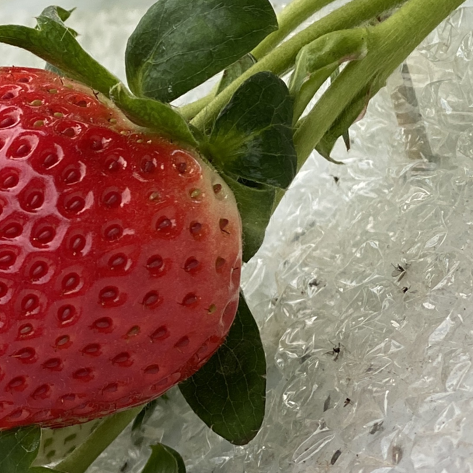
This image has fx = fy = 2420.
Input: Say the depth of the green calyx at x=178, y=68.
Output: About 24.1 cm.
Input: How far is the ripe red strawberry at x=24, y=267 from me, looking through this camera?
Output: It's 22.6 cm away.
